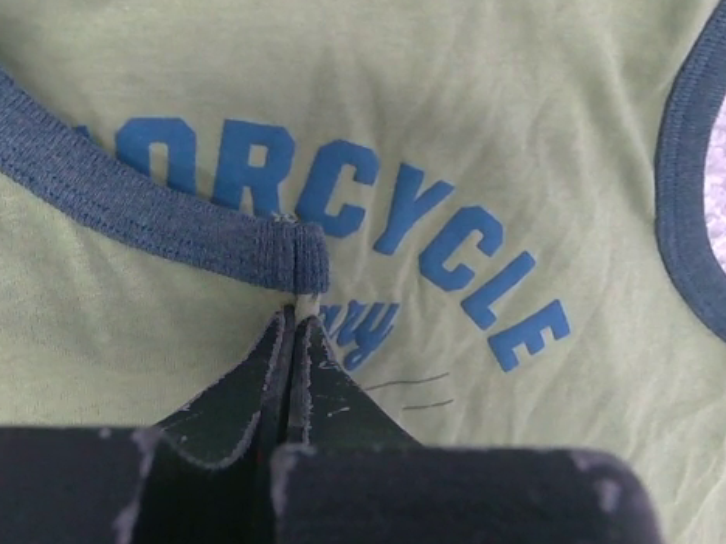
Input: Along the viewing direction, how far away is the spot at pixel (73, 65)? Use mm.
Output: 131 mm.
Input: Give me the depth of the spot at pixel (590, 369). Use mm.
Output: 227 mm.
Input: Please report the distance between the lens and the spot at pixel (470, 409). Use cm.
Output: 20.8 cm.
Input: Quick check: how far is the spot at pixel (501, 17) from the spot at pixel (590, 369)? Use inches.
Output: 5.0 in.
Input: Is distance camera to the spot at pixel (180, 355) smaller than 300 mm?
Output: Yes.
